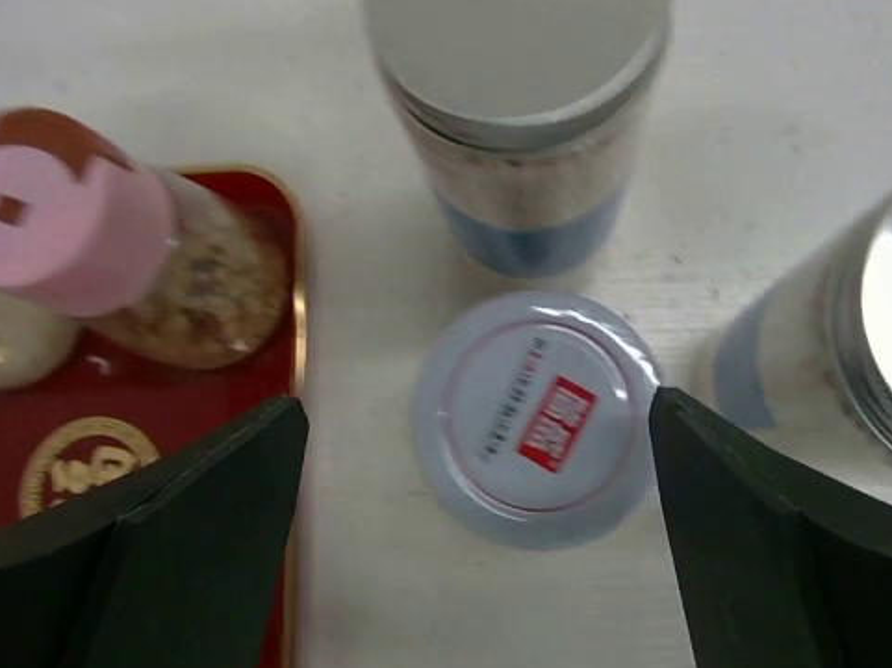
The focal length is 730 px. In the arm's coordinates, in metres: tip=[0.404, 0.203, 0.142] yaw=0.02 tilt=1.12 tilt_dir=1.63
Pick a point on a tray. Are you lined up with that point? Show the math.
Tray: at (112, 411)
Going straight down, the gripper lands at: (489, 421)
Offset right in the picture ≈ -0.156 m
Offset up in the picture ≈ 0.016 m
Picture right, in the arm's axes = (cos(yaw), sin(yaw)) = (cos(0.02), sin(0.02)) = (1.000, 0.020)
Picture up, in the arm's axes = (-sin(yaw), cos(yaw)) = (-0.020, 1.000)
Move = offset right × picture right + offset up × picture up = -0.156 × (1.000, 0.020) + 0.016 × (-0.020, 1.000) = (-0.156, 0.013) m
New position = tip + move = (0.404, 0.203) + (-0.156, 0.013) = (0.248, 0.216) m
Distance to move = √((-0.156)² + 0.013²) = 0.157 m
Lined up (within 0.02 m)? 0.157 ≥ 0.02, so no
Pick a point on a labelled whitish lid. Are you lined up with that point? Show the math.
Labelled whitish lid: at (536, 386)
Going straight down, the gripper lands at: (489, 421)
Offset right in the picture ≈ 0.011 m
Offset up in the picture ≈ 0.008 m
Picture right, in the arm's axes = (cos(yaw), sin(yaw)) = (cos(0.02), sin(0.02)) = (1.000, 0.020)
Picture up, in the arm's axes = (-sin(yaw), cos(yaw)) = (-0.020, 1.000)
Move = offset right × picture right + offset up × picture up = 0.011 × (1.000, 0.020) + 0.008 × (-0.020, 1.000) = (0.011, 0.008) m
New position = tip + move = (0.404, 0.203) + (0.011, 0.008) = (0.415, 0.211) m
Distance to move = √(0.011² + 0.008²) = 0.014 m
Lined up (within 0.02 m)? 0.014 < 0.02, so yes
